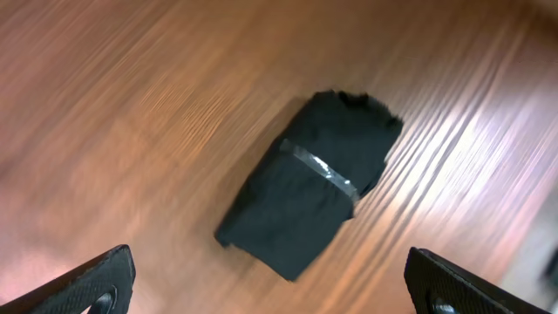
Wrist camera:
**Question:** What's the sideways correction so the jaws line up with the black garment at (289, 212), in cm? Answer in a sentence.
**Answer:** The lateral move that lines the hand up with the black garment at (289, 212) is 1.3 centimetres to the right.

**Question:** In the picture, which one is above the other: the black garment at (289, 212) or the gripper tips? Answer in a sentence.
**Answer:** In the picture, the black garment at (289, 212) is above the gripper tips.

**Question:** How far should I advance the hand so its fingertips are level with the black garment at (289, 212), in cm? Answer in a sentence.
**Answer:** The fingertips would draw even with the black garment at (289, 212) after a forward move of 16.7 centimetres.

